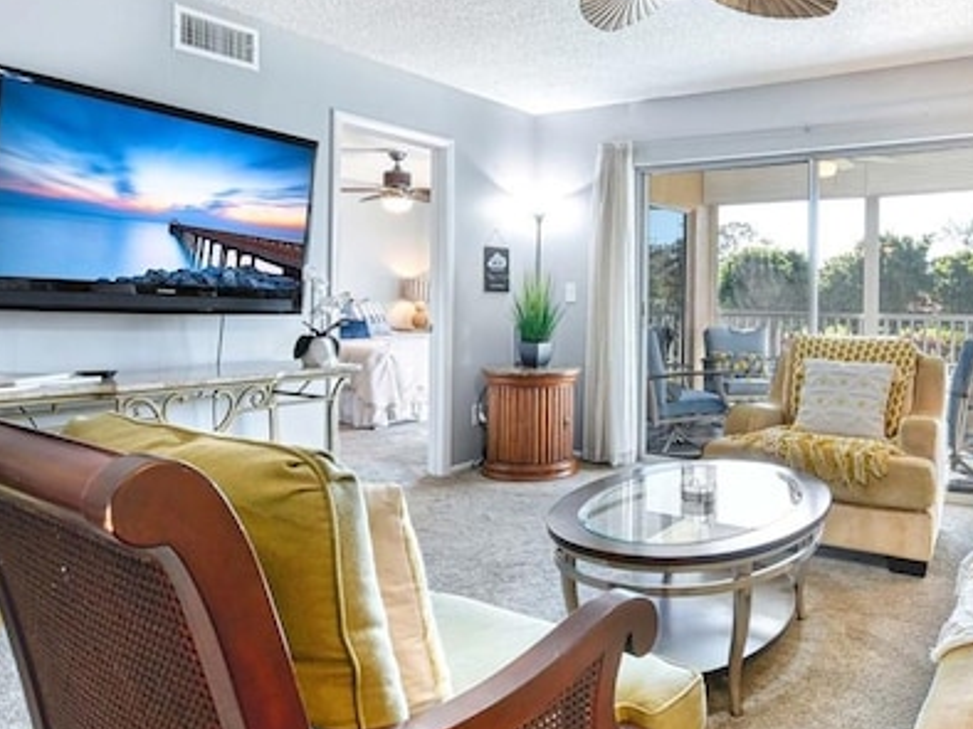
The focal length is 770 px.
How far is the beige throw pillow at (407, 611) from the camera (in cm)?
105.9
